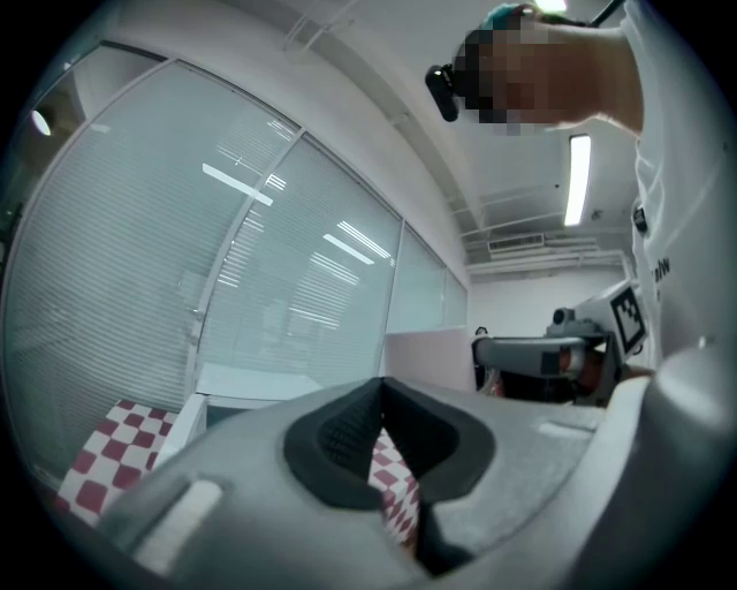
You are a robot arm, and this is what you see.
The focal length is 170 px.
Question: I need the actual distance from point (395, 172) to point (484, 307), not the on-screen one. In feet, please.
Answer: 10.1 feet

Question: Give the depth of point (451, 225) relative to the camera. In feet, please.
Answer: 9.5 feet

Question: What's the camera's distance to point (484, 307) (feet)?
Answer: 10.7 feet

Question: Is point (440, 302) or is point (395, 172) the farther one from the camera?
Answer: point (440, 302)

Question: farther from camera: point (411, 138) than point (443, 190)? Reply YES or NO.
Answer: NO

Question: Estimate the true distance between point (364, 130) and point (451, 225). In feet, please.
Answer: 7.2 feet

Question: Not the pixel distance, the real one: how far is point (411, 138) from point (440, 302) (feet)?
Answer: 7.9 feet

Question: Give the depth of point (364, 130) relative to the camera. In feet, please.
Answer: 4.7 feet

